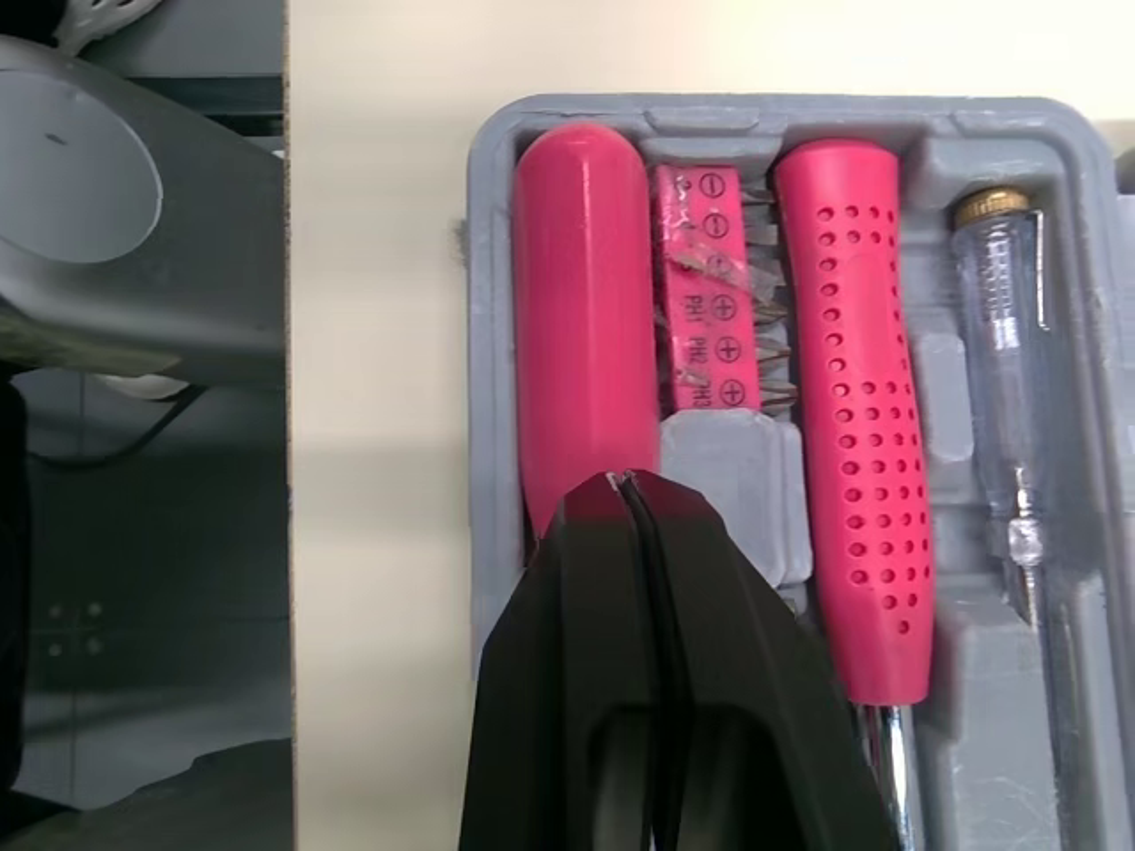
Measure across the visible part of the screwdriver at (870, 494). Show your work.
Real size ≈ 2.0 cm
Opposite edges: (810, 500), (926, 489)
Size in the image = √((926 - 810)² + (500 - 489)²) = 117 px
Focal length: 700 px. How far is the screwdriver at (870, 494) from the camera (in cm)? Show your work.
Depth = focal length × real size / size in the image = 700 × 2.0 / 117 = 12.0 cm
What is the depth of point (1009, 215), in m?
0.128
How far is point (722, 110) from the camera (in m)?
0.122
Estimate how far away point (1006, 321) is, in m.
0.129
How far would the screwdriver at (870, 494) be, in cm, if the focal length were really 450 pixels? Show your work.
Depth = focal length × real size / size in the image = 450 × 2.0 / 117 = 7.7 cm
